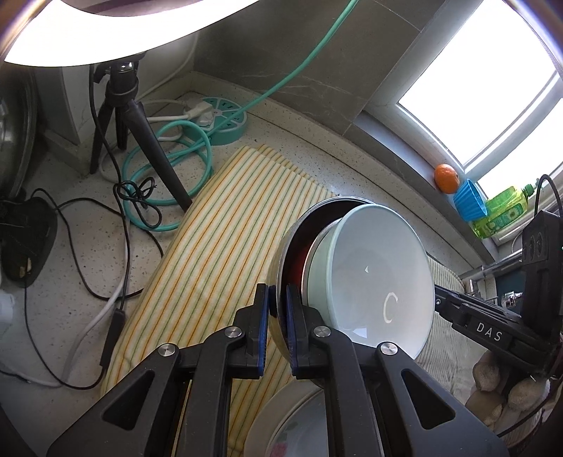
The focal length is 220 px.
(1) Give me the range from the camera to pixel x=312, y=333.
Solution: Somewhere near 7.7 centimeters.
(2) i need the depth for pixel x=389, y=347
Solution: The camera is 6.5 centimeters from pixel x=389, y=347.
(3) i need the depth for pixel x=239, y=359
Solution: Depth: 6.8 centimeters.
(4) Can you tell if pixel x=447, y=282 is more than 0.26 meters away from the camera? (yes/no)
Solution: yes
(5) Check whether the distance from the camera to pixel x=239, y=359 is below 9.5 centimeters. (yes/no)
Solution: yes
